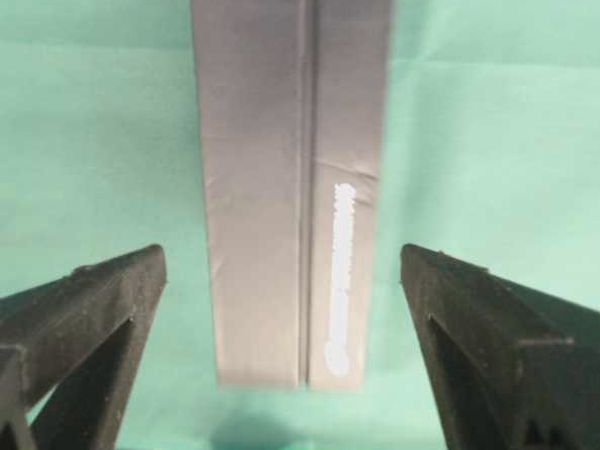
Input: the surface at (213, 85) or the surface at (21, 416) nearer to camera
Output: the surface at (21, 416)
Input: Which one is more in the foreground, the surface at (264, 64) or the surface at (457, 61)?
Output: the surface at (264, 64)
Input: For this image, determine the depth of the surface at (136, 13). No need to be exact. Write numbers in words.
Output: ten inches
Input: What's the distance from my viewpoint to the surface at (494, 135)? No need to be exact. Write numbers in words.
Output: eleven inches
Input: Any idea how far the surface at (213, 85) is from the surface at (136, 13)? No need to be exact. Write numbers in words.
Output: four inches
Input: what depth is the surface at (286, 77) at
No need to be exact. Write numbers in words.
Output: seven inches
